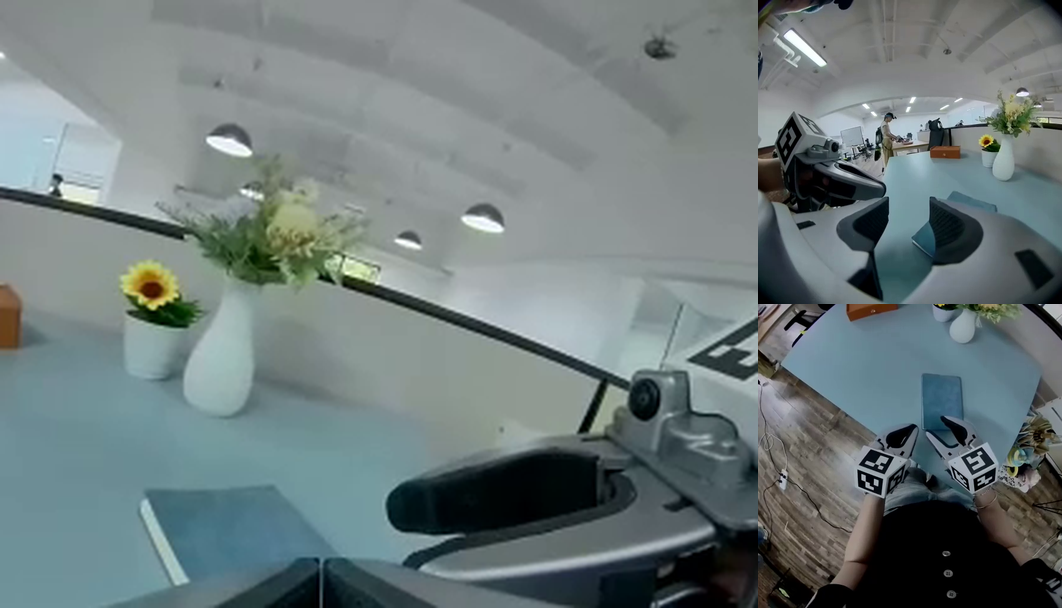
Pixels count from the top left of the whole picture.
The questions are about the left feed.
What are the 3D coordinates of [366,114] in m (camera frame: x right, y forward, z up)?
(-0.102, 4.499, 2.278)

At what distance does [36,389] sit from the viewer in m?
0.351

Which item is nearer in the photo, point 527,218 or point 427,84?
point 427,84

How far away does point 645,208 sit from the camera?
3739 millimetres

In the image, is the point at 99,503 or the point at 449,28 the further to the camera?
the point at 449,28

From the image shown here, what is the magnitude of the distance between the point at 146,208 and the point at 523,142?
15.330ft

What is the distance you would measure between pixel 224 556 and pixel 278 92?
5025 mm

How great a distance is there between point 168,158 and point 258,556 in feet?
18.568

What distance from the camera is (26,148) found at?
3.614 m

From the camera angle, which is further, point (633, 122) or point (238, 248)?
point (633, 122)

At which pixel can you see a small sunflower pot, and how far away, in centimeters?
[154, 336], 51.2 centimeters

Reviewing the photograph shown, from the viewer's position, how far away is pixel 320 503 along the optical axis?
37.7 centimetres

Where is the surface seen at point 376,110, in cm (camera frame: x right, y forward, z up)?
(1.9, 440.6, 229.0)

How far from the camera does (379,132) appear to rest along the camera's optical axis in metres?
4.707

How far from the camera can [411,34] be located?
134.49 inches

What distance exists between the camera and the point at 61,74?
8.620ft

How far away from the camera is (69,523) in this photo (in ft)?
0.644

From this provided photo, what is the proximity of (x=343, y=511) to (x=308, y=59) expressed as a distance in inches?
180.06
